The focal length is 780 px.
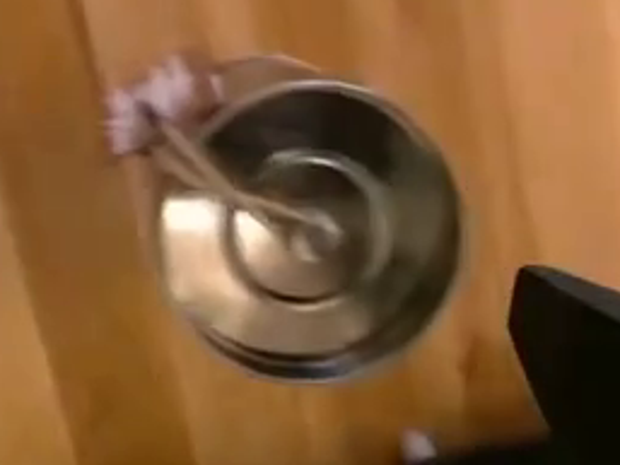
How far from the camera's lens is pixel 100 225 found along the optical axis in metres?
0.269

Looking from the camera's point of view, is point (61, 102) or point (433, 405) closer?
point (61, 102)

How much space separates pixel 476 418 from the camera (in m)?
0.319

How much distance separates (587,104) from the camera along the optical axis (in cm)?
29.2

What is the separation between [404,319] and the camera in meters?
0.203

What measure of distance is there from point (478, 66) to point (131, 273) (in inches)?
5.58

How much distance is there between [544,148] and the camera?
0.964 feet

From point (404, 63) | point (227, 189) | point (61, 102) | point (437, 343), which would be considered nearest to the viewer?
point (227, 189)

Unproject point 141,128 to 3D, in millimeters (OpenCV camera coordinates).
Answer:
(-43, -26, 194)

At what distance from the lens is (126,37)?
0.254 metres

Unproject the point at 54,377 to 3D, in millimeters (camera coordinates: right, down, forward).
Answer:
(-94, 53, 282)

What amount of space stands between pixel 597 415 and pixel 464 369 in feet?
0.710

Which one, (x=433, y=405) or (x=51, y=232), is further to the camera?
(x=433, y=405)

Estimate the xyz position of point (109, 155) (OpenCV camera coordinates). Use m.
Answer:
(-0.069, -0.027, 0.263)

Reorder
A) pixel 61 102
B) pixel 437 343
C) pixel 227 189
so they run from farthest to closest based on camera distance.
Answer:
1. pixel 437 343
2. pixel 61 102
3. pixel 227 189

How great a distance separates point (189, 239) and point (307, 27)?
0.110 m

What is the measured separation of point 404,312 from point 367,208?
2.8 centimetres

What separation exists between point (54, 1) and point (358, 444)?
0.198 m

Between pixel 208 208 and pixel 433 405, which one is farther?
pixel 433 405

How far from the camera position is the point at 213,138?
18.2cm

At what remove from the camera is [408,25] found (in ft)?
0.892

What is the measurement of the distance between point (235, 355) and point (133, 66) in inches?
4.43

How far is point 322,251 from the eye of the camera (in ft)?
0.636
